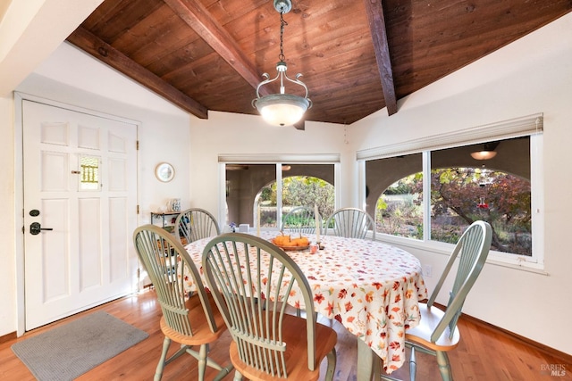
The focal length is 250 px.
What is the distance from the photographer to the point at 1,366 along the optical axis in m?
1.68

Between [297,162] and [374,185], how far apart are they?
3.59 ft

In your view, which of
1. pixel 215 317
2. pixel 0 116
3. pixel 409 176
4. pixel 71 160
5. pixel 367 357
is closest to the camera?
pixel 367 357

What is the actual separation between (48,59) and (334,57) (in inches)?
97.6

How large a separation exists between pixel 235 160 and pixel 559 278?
11.0ft

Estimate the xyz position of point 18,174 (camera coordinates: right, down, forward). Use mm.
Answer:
(-2123, -128, 2021)

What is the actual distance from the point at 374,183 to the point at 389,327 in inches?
98.1

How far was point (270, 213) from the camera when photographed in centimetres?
371

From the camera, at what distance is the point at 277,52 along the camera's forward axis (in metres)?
2.30

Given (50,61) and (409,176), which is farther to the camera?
(409,176)

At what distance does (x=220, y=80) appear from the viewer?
2.81 metres

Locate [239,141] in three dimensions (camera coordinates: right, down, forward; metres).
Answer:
(-0.64, -0.69, 3.57)

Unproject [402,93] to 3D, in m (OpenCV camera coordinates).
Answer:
(1.29, -1.07, 2.81)

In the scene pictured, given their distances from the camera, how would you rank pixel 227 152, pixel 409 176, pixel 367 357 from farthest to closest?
pixel 227 152 > pixel 409 176 > pixel 367 357

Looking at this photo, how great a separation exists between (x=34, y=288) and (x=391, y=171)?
3723 mm

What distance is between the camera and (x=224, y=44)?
2.15 m

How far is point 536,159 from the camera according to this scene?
6.44 ft

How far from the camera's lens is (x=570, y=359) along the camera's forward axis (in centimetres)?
172

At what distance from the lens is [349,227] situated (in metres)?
2.81

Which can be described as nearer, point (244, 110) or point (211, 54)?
point (211, 54)

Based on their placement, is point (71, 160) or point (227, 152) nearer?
point (71, 160)

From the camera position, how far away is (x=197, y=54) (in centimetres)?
244

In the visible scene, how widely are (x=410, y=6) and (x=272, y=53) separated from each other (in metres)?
1.15
